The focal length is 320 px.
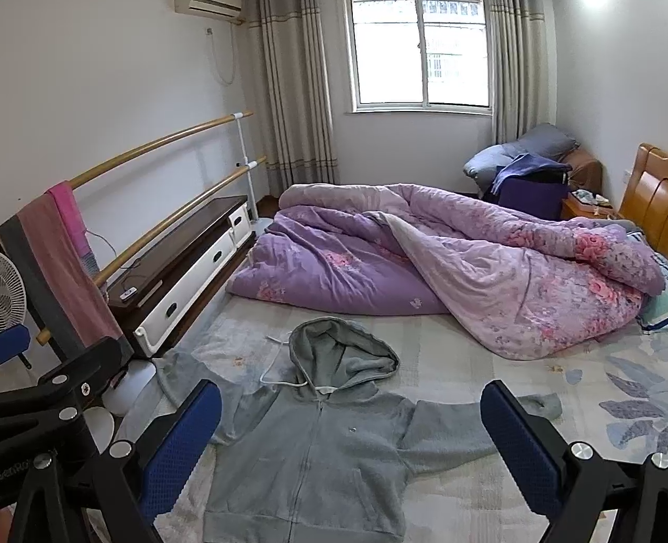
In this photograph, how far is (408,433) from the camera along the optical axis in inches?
25.92

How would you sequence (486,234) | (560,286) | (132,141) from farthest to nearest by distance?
(132,141)
(486,234)
(560,286)

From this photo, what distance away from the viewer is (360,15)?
2559 millimetres

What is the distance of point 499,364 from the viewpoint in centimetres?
79.9

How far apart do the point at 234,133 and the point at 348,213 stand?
2.17 metres

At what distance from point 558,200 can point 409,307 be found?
5.684ft

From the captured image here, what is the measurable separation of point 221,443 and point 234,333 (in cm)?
40.6

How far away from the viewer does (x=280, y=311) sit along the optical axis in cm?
109.0

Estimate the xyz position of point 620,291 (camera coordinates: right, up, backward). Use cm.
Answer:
(93.6, -4.6, -74.6)

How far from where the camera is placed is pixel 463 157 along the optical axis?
291.5 centimetres

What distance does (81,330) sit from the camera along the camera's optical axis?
110.5 centimetres

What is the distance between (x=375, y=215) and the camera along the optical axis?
1.29m

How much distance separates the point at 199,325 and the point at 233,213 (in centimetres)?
152.4

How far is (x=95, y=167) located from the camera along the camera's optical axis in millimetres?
1189

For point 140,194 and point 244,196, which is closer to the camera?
point 140,194

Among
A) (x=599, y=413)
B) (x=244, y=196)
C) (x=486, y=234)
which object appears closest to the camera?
(x=599, y=413)

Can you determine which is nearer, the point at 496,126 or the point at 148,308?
the point at 148,308

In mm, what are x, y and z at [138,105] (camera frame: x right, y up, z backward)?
(-1311, 1131, -1663)

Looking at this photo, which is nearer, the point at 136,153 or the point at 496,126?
the point at 136,153

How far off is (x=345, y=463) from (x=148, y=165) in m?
2.17

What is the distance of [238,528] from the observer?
1.608ft

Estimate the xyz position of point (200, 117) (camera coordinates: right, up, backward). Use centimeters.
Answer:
(-114.3, 132.6, -235.8)

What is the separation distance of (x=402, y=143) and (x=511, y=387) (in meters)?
2.81
